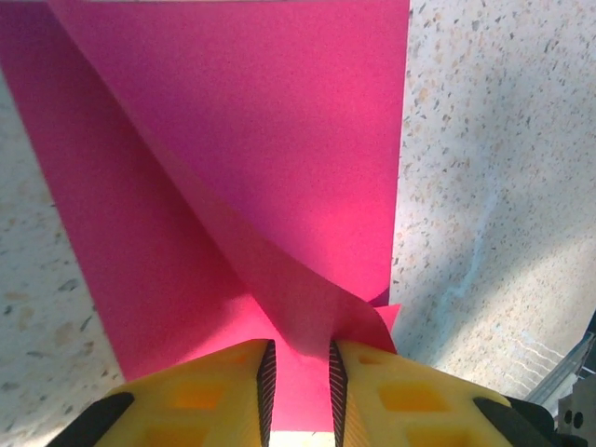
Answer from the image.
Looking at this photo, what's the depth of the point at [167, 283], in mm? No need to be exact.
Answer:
84 mm
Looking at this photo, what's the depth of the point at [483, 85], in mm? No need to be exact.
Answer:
139 mm
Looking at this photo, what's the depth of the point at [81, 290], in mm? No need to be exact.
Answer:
74 mm
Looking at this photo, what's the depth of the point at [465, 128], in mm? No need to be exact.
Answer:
141 mm
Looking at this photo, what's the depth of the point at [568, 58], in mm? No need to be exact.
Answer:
177 mm
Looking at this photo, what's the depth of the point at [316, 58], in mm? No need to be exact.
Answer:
89 mm
